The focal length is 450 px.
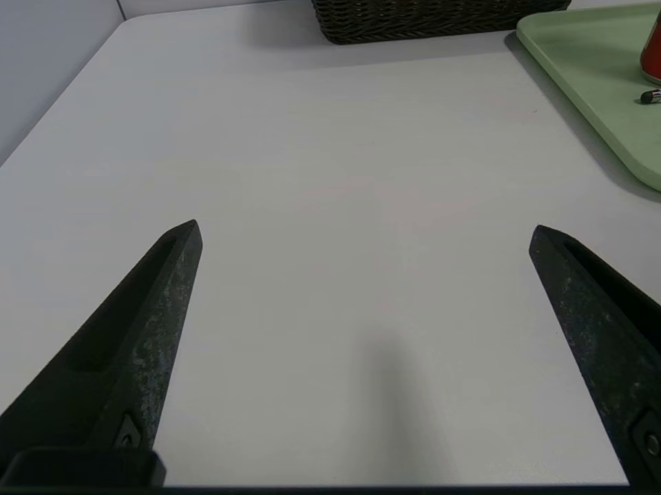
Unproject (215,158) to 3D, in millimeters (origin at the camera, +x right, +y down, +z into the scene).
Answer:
(-81, -63, 314)

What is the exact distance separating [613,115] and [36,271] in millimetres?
382

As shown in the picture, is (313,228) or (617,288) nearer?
(617,288)

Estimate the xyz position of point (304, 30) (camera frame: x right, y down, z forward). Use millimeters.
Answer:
(-27, -232, 473)

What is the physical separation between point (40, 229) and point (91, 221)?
3.2 cm

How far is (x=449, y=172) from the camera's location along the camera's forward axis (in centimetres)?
27.9

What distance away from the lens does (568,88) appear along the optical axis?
317 millimetres

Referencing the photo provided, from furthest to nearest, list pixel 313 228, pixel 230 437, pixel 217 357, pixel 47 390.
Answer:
pixel 313 228 → pixel 217 357 → pixel 230 437 → pixel 47 390

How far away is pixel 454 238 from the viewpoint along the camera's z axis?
239 mm

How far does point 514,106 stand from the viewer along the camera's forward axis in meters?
0.329

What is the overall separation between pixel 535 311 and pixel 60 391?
0.625ft

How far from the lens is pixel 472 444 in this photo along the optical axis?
16.4 cm

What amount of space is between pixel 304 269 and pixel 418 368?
7.9 centimetres

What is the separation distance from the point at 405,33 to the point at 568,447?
1.263ft

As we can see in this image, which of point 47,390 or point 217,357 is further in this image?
point 217,357

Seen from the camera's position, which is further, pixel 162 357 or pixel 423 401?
pixel 423 401

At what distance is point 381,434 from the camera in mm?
170

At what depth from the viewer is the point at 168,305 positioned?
98mm

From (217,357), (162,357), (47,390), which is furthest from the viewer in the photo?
(217,357)

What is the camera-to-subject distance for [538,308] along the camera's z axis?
20.3cm

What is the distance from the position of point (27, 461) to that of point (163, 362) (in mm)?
37

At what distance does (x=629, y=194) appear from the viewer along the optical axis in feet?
0.823

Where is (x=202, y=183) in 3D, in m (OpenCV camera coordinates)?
(-0.084, -0.042, 0.294)
